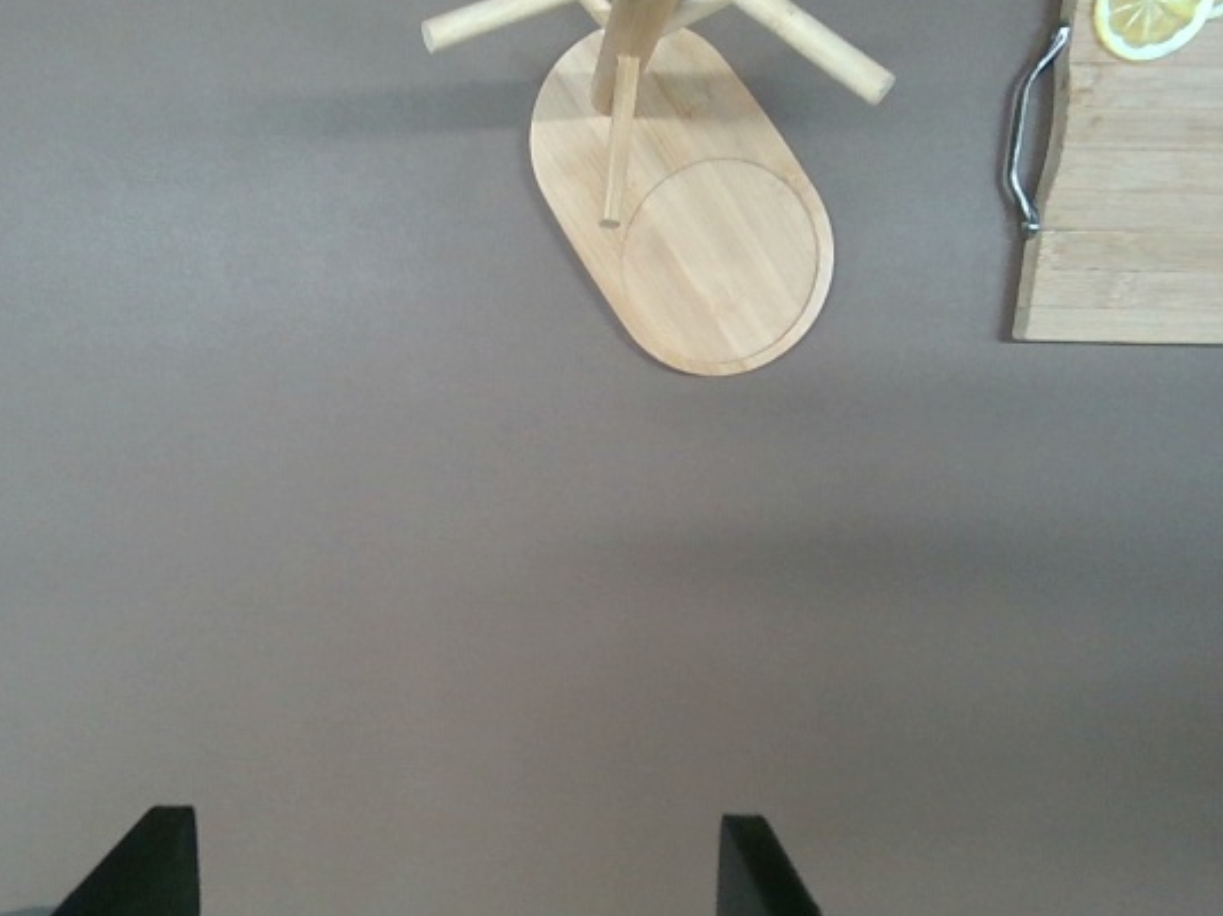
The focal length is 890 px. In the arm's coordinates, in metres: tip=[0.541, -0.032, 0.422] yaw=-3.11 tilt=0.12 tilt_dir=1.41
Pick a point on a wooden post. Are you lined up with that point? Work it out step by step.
Wooden post: pixel (642, 3)
Going straight down, the gripper lands at: (515, 487)
Offset right in the picture ~ 0.056 m
Offset up in the picture ~ 0.215 m
Picture right, in the arm's axes = (cos(yaw), sin(yaw)) = (cos(-3.11), sin(-3.11)) = (-1.000, -0.032)
Picture up, in the arm's axes = (-sin(yaw), cos(yaw)) = (0.032, -1.000)
Move = offset right * picture right + offset up * picture up = 0.056 * (-1.000, -0.032) + 0.215 * (0.032, -1.000) = (-0.049, -0.217) m
New position = tip + move = (0.541, -0.032) + (-0.049, -0.217) = (0.492, -0.249) m
Length of the move = sqrt((-0.049)**2 + (-0.217)**2) = 0.222 m
Lined up (within 0.02 m)? 0.222 >= 0.02, so no
